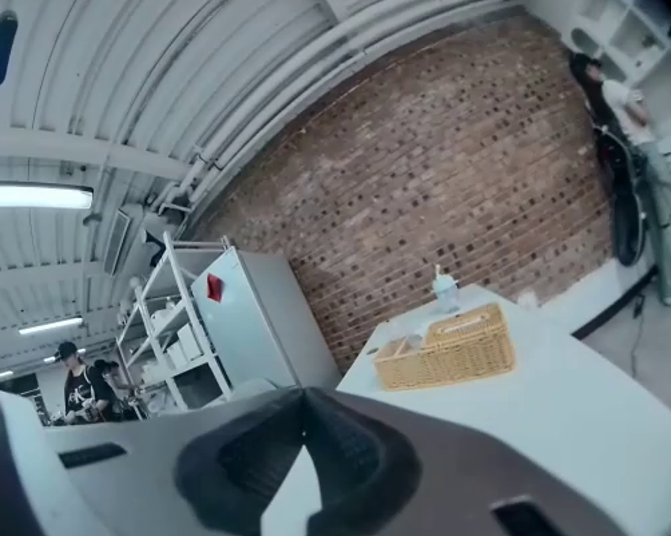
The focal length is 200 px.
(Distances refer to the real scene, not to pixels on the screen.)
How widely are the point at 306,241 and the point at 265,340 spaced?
0.84 meters

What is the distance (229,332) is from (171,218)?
1651 mm

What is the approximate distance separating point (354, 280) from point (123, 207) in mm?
2349

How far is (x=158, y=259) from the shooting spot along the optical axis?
1.32 meters

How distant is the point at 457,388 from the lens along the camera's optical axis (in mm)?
344

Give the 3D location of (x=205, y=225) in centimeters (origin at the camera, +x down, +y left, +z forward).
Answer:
(-51.1, 144.6, 198.1)

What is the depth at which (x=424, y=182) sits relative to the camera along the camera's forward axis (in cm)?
127.1

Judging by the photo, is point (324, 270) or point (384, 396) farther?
point (324, 270)

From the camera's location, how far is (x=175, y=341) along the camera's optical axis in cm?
167.5

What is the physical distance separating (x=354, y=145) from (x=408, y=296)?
1.15m

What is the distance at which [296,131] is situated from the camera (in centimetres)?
156.5

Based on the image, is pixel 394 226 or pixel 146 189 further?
pixel 146 189

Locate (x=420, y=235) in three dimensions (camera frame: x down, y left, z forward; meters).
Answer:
(-0.212, -0.553, 1.295)

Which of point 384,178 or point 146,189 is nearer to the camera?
point 384,178

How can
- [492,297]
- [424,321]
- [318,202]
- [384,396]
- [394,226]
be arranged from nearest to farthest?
1. [384,396]
2. [492,297]
3. [424,321]
4. [394,226]
5. [318,202]

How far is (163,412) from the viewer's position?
1566 millimetres

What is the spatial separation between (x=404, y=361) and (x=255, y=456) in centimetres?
43.2

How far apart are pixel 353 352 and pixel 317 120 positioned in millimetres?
1878

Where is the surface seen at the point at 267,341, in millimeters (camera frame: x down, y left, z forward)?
(388, 351, 981)

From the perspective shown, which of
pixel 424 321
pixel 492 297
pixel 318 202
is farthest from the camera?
pixel 318 202

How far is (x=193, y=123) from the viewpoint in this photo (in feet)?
4.44

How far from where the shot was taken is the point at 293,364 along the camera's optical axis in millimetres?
1013

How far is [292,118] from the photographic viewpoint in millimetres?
1572
